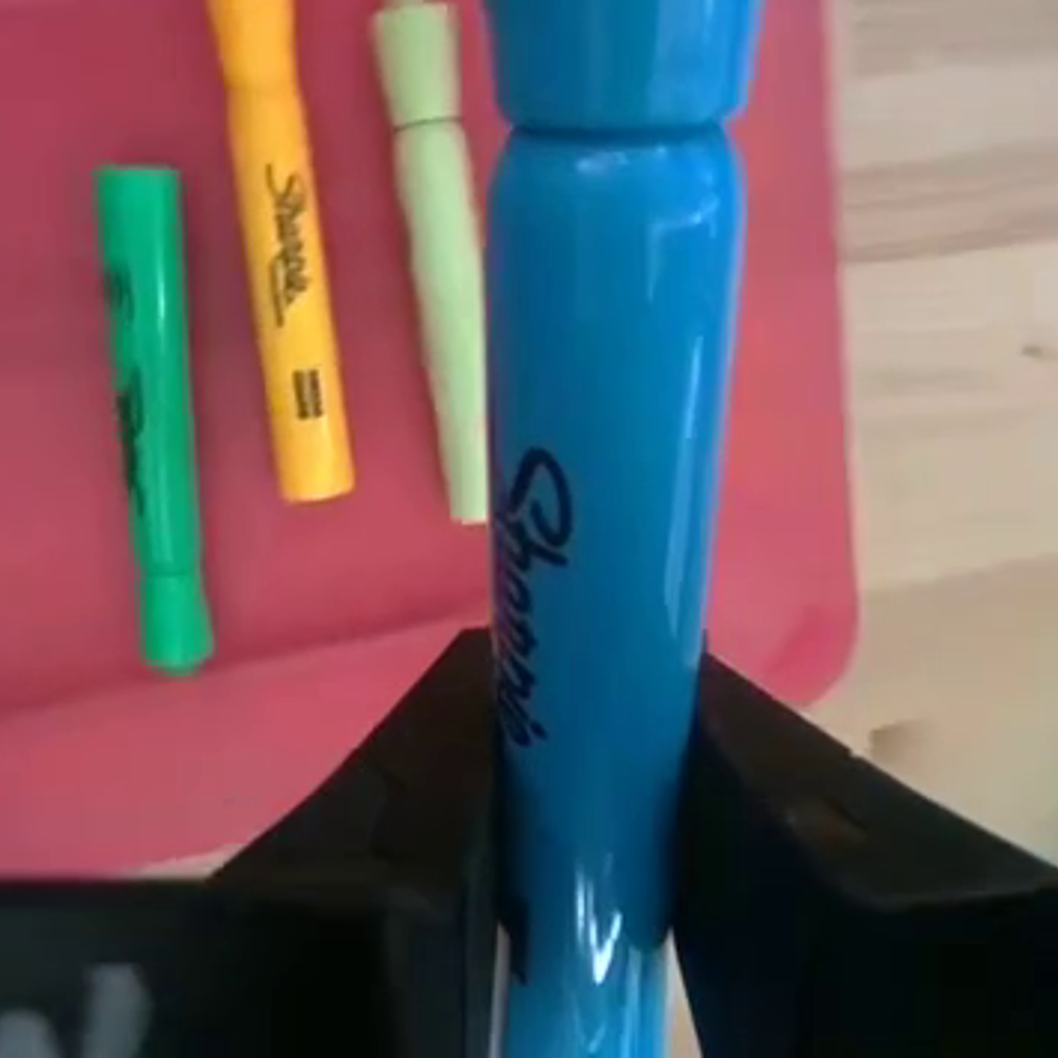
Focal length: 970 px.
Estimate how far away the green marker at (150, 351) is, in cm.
22.2
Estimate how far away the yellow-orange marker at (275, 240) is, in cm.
20.7
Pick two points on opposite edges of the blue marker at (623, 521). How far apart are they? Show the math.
True size ≈ 1.6 cm
Endpoints: (496, 521), (713, 521)
Size in the image = 713 − 496 = 217 px
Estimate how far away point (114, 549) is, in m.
0.24
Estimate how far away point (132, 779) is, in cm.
25.9
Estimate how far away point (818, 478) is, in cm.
26.9
